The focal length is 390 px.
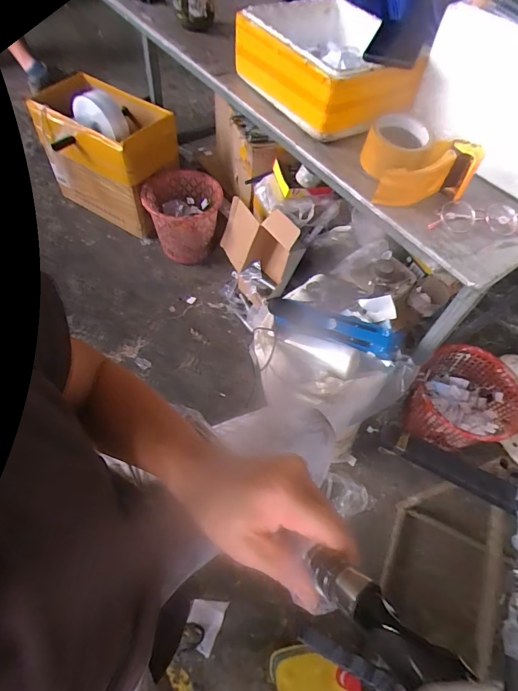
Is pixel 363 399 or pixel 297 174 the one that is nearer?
pixel 363 399

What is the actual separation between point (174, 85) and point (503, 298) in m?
2.078

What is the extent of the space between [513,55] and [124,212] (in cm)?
130.9

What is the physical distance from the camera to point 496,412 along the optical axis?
1088 millimetres

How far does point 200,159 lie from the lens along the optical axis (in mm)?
1764

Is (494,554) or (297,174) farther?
(297,174)

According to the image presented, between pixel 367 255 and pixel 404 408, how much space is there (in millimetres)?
484

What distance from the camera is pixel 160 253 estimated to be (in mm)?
1486

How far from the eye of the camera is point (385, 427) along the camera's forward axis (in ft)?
2.229

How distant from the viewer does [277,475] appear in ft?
0.847

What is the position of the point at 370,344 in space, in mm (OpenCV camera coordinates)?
(240, -3, 833)

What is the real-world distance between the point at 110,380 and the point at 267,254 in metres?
0.936

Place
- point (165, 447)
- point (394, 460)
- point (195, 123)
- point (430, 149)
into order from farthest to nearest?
point (195, 123) → point (394, 460) → point (430, 149) → point (165, 447)

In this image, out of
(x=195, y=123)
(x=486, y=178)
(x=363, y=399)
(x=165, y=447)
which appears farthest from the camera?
(x=195, y=123)

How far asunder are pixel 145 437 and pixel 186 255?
48.94 inches

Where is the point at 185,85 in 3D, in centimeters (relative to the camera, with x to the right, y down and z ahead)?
(-41.0, -145.4, 216.8)

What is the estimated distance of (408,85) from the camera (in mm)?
582

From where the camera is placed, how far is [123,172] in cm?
131.7

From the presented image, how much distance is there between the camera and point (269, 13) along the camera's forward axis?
0.720 metres

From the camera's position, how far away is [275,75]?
2.097ft

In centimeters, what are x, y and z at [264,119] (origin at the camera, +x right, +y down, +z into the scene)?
(1.0, -39.4, 67.6)

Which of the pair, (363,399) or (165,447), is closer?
(165,447)

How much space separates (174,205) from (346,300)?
0.802 metres
